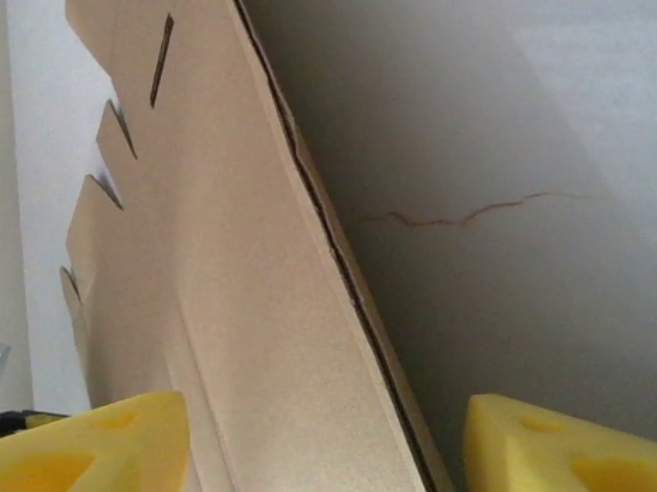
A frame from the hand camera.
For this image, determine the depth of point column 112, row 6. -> 27.5 cm from the camera.
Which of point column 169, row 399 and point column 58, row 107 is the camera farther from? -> Point column 58, row 107 is deeper.
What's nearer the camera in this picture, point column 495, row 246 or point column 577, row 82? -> Closer: point column 577, row 82
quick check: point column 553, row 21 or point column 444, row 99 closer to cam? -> Pretty sure it's point column 553, row 21.
